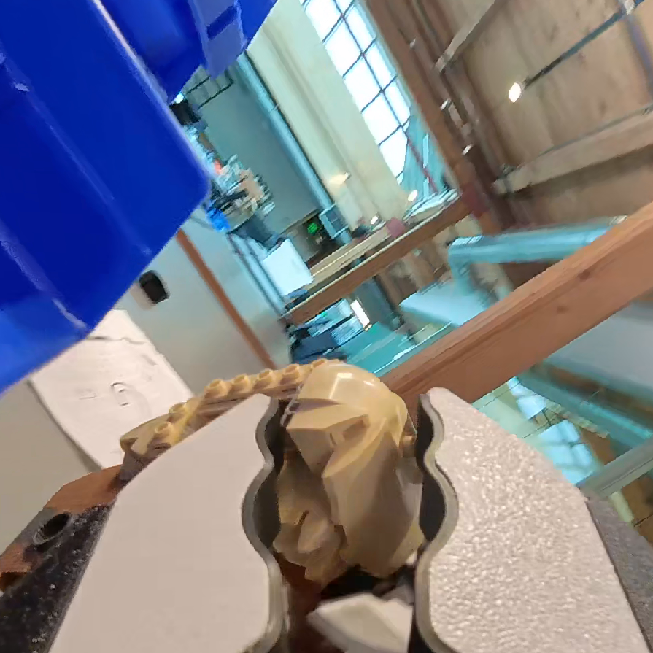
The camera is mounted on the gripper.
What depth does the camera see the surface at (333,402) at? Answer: 11.8 cm
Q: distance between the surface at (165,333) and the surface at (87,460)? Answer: 60.8 cm
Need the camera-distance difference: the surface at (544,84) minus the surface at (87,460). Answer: 470.7 cm
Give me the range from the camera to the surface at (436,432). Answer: 10.9 cm
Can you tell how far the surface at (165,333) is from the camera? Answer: 87.9 cm
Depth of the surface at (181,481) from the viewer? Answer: 9.6 cm
